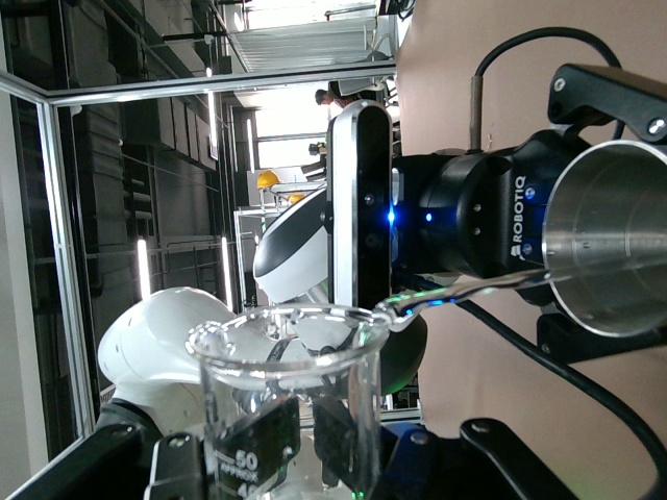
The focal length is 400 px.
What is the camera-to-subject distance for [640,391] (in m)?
0.337

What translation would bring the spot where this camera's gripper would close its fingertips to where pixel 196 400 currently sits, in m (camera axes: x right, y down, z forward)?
(-0.161, 0.124, 0.331)

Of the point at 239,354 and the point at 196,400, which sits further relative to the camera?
the point at 196,400

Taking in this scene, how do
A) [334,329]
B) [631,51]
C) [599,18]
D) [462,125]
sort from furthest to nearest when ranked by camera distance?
[462,125], [599,18], [631,51], [334,329]

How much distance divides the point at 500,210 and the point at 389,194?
0.210 feet

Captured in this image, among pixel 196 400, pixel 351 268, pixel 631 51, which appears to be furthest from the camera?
pixel 196 400

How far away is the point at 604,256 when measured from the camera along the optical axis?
0.447 ft

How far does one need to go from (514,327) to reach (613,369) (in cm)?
19.9

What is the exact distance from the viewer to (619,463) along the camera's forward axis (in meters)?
0.372

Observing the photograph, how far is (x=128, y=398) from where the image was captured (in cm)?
43.1

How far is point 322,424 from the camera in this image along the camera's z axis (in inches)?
3.81

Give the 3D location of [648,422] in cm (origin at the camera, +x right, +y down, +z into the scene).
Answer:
(25.9, 14.2, 33.2)

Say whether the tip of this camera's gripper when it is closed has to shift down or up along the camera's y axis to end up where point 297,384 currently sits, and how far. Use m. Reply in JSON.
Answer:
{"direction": "up", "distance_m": 0.029}

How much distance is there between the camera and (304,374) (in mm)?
93

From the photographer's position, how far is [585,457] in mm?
424

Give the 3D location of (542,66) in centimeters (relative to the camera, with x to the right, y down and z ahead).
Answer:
(23.0, -20.7, 44.6)

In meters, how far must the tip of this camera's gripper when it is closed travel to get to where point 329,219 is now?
0.106

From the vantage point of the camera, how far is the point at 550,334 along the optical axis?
196 millimetres

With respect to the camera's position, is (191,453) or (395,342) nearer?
(191,453)

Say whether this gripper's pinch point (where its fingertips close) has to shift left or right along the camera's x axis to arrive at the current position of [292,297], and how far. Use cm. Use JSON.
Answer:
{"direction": "left", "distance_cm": 2.3}

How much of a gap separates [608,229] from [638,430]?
0.302 ft

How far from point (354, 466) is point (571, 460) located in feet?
1.581

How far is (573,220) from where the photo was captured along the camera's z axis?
137 millimetres

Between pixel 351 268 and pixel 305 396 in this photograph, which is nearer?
pixel 305 396

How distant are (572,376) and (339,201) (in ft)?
0.465

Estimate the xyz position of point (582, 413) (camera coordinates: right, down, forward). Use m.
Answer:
(0.261, 0.172, 0.424)
